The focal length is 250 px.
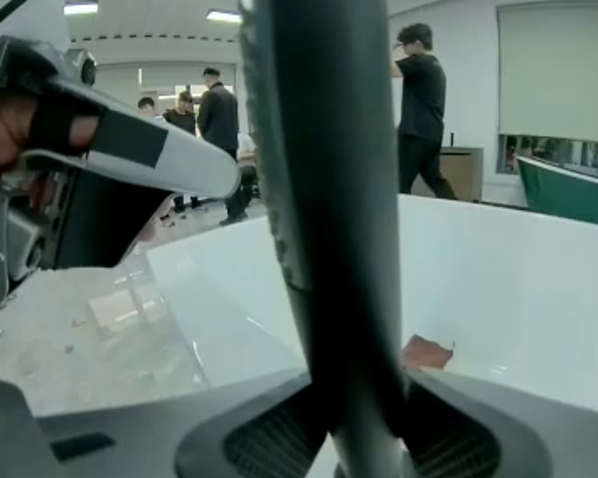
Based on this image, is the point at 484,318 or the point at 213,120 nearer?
the point at 484,318

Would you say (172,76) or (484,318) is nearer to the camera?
(484,318)

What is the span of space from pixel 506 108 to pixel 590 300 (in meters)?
2.93

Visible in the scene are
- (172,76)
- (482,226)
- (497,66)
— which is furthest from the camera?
(172,76)

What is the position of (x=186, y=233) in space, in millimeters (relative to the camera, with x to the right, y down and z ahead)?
(-1250, -64, 2837)

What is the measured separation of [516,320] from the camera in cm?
47.6

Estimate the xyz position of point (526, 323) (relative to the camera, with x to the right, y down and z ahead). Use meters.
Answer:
(0.559, 0.224, 0.454)

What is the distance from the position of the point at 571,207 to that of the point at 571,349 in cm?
197.4

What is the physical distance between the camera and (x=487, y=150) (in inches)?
93.68

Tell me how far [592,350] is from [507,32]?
3389 millimetres

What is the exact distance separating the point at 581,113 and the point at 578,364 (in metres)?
2.93

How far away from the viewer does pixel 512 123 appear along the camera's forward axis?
6.764 feet

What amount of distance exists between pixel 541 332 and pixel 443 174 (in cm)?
239.6

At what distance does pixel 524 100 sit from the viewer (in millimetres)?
1865

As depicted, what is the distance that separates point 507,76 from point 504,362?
123.96 inches

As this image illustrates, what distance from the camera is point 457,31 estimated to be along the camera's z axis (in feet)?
7.07

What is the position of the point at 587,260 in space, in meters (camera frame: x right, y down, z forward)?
(0.628, 0.049, 0.332)

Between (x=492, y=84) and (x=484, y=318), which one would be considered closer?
(x=484, y=318)

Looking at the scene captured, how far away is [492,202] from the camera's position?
8.180 feet

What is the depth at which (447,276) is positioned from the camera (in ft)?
2.04

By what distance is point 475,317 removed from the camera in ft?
1.85

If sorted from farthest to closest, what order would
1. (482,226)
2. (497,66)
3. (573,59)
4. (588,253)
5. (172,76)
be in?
(172,76), (497,66), (573,59), (482,226), (588,253)

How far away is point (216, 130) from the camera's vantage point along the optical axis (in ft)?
8.67
